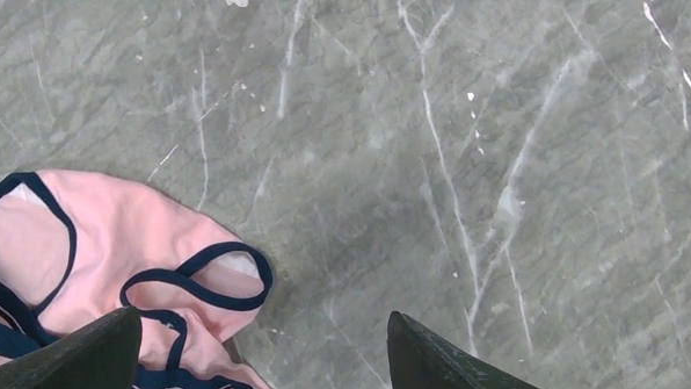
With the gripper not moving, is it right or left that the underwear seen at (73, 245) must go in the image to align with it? right
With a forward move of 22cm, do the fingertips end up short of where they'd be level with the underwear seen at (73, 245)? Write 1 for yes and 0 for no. 0
